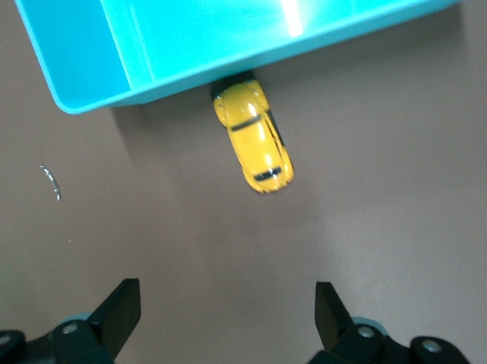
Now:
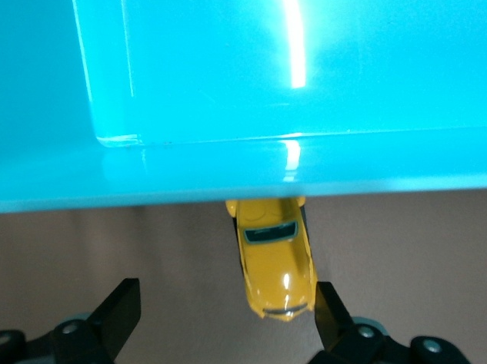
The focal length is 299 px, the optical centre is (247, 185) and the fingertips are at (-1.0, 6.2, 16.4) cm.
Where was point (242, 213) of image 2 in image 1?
[226, 119]
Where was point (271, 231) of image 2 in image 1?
[246, 122]
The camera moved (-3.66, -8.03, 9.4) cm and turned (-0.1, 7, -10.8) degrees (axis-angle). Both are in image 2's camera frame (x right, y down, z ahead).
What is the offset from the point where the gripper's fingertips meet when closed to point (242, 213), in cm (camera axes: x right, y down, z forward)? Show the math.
Match in image 1: (226, 119)
Lens distortion: small
Corrected for the turn = (226, 119) rotated by (0.1, -7, 10.8) degrees = (202, 111)
Disparity in y = 111 − 213 = -102 px
Pixels from centre = 111 − 185 = -74 px
Depth = (focal length × move down − pixels from centre × move ahead) ÷ disparity = (299 × (-8.03) − (-74) × 9.4) ÷ (-102) = (-2400.97 − (-695.6)) ÷ (-102) = -1705.37 ÷ (-102) = 16.7 cm
Right of the camera = (x − centre x) × depth ÷ focal length = (242 − 247) × 16.7 ÷ 299 = -0.3 cm
Down from the camera = (y − centre y) × depth ÷ focal length = (213 − 185) × 16.7 ÷ 299 = 1.6 cm
Offset = (right, down, depth) − fingertips = (-0.3, 1.6, 16.7) − (-1.0, 6.2, 16.4) = (0.7, -4.6, 0.3) cm
Between the fingers? no
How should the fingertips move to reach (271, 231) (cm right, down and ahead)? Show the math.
Match in image 1: (246, 122)
Lens distortion: small
Corrected for the turn = (246, 122) rotated by (0.1, -7, 10.8) degrees = (221, 119)
Disparity in y = 119 − 231 = -112 px
Pixels from centre = 119 − 185 = -66 px
Depth = (focal length × move down − pixels from centre × move ahead) ÷ disparity = (299 × (-8.03) − (-66) × 9.4) ÷ (-112) = (-2400.97 − (-620.4)) ÷ (-112) = -1780.57 ÷ (-112) = 15.9 cm
Right of the camera = (x − centre x) × depth ÷ focal length = (271 − 247) × 15.9 ÷ 299 = 1.3 cm
Down from the camera = (y − centre y) × depth ÷ focal length = (231 − 185) × 15.9 ÷ 299 = 2.4 cm
Offset = (right, down, depth) − fingertips = (1.3, 2.4, 15.9) − (-1.0, 6.2, 16.4) = (2.3, -3.8, -0.5) cm
Between the fingers? no
